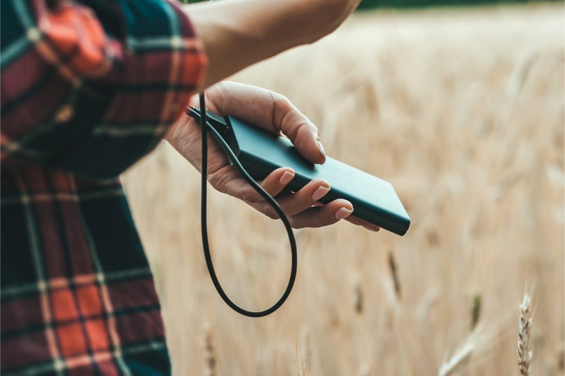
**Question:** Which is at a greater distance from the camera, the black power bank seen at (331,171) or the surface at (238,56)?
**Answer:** The black power bank seen at (331,171)

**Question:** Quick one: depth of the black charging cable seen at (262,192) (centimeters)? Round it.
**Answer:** 48 cm

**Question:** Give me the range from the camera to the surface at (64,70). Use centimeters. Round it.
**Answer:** 38 cm

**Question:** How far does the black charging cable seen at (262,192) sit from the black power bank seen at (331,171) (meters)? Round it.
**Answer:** 0.07 m

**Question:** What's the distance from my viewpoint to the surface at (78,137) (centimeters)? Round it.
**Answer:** 40 cm

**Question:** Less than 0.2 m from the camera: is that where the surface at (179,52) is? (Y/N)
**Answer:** N

